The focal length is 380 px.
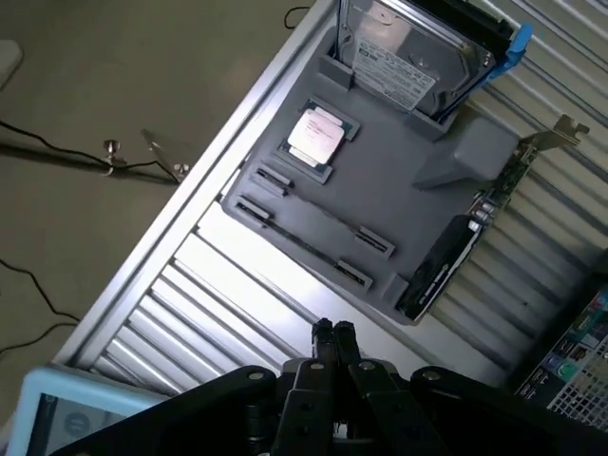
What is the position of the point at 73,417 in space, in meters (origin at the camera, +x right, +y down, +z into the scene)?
(-0.207, 0.167, 0.333)

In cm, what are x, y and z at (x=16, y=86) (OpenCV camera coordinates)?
(-97.8, -49.6, 126.1)

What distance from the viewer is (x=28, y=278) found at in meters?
1.270

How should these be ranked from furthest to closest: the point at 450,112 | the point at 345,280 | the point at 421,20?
1. the point at 345,280
2. the point at 450,112
3. the point at 421,20

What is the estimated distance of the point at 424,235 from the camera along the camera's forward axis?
34.5 centimetres

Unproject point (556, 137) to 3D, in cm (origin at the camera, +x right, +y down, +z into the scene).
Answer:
(15.9, -6.0, 23.2)

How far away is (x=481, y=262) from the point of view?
0.354 m

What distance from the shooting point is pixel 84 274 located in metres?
1.255

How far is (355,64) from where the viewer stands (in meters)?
0.301

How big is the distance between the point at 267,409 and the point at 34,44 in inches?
63.76

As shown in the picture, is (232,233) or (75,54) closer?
(232,233)

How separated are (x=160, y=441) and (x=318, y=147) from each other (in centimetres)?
29.1

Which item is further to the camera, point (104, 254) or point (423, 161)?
point (104, 254)

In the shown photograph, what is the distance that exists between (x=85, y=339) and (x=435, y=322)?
1.140ft

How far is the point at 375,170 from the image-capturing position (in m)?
0.348

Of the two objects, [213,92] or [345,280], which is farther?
[213,92]

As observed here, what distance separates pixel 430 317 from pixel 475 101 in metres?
0.210

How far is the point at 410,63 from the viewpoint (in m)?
0.249

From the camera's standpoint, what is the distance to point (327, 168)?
0.340 m

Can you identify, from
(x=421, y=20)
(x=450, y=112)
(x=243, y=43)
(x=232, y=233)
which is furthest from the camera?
(x=243, y=43)

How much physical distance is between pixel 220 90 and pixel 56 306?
0.918 meters

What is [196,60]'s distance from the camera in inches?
47.76

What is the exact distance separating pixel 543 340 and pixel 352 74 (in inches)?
11.70
